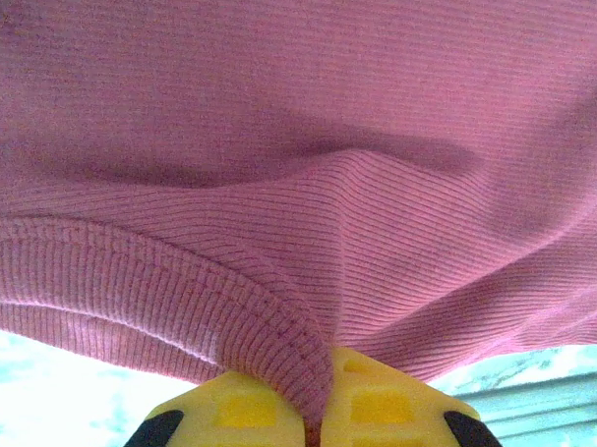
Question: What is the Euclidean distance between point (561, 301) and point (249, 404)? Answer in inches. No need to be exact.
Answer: ~5 inches

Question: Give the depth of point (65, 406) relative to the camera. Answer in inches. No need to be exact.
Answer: ~6 inches

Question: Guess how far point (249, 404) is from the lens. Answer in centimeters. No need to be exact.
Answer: ~7 centimeters

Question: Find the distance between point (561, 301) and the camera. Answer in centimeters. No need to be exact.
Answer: ~14 centimeters

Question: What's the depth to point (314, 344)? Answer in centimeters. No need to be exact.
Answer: ~7 centimeters

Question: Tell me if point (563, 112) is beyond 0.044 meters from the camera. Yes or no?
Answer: Yes

